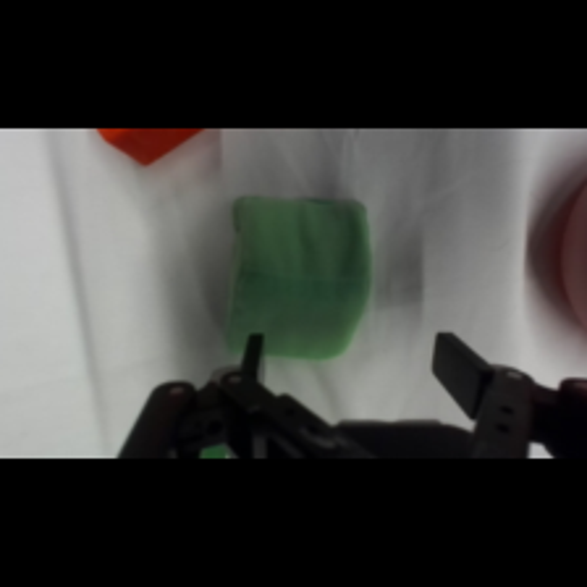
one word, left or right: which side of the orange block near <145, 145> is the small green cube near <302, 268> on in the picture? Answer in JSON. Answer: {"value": "right"}
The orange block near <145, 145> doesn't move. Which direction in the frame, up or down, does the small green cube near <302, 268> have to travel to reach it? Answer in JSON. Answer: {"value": "up"}
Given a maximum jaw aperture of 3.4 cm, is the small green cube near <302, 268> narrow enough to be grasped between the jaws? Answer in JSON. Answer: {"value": false}
